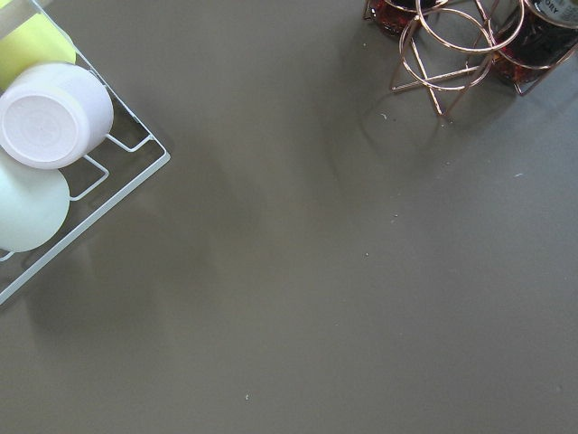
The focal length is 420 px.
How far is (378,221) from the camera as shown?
0.41m

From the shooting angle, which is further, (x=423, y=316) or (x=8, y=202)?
(x=423, y=316)

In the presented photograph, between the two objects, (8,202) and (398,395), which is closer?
(8,202)

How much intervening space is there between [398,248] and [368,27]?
0.25m

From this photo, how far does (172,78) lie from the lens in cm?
45.2

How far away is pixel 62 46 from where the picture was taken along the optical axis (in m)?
0.34

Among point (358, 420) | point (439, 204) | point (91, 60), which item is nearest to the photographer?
point (358, 420)

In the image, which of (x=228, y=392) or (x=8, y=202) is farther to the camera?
(x=228, y=392)

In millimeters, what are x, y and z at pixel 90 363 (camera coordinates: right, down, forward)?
(-184, 134, 388)

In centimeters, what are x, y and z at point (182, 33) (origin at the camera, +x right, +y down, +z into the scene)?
(-11.8, -20.5, 46.3)

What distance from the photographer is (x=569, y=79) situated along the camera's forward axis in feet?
1.47

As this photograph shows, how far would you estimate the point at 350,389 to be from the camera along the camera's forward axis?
380 millimetres

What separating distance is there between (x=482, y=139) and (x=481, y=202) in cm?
6.8

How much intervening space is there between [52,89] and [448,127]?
358mm

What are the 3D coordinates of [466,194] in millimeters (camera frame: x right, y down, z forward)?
(177, -25, 419)

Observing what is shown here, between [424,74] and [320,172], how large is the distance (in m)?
0.16

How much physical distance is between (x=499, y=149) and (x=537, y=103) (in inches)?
2.72

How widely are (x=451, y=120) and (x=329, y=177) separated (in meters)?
0.14

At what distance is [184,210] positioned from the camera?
0.42 metres

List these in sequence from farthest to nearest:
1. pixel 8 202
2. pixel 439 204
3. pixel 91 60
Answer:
pixel 91 60
pixel 439 204
pixel 8 202

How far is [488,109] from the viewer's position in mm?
439

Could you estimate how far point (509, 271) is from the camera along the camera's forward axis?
1.319 feet

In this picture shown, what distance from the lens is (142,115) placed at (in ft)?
1.45
